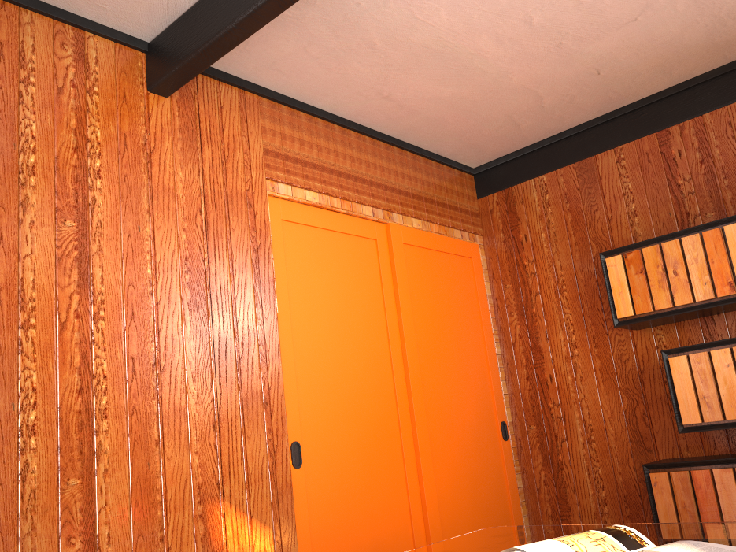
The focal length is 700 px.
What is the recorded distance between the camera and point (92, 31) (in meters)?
2.61

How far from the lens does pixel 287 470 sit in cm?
280

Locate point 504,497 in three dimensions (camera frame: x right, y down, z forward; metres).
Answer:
(0.76, 1.24, 3.93)

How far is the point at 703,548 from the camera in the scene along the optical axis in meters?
1.33

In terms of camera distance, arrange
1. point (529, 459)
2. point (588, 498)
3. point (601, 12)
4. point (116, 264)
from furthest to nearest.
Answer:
point (529, 459) → point (588, 498) → point (601, 12) → point (116, 264)

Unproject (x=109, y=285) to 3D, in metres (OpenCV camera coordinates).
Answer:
(-0.90, 0.03, 2.42)

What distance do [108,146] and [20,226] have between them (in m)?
0.48

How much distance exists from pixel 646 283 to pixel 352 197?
4.93ft

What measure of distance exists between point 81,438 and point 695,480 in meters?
2.60

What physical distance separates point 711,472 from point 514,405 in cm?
122

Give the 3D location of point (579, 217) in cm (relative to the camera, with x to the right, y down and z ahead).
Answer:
(121, -33, 401)

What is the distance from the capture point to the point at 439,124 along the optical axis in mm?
3830

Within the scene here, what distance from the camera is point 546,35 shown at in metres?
3.08

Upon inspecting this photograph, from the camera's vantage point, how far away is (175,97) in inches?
112

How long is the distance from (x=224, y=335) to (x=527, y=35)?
183 centimetres

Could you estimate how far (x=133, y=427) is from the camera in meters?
2.35

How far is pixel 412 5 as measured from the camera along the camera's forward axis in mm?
2761

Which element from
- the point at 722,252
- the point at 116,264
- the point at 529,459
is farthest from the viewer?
the point at 529,459

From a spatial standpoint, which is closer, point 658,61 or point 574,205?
point 658,61

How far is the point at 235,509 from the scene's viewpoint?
2.57 meters

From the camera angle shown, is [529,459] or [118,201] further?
[529,459]

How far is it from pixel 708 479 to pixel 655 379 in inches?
24.7
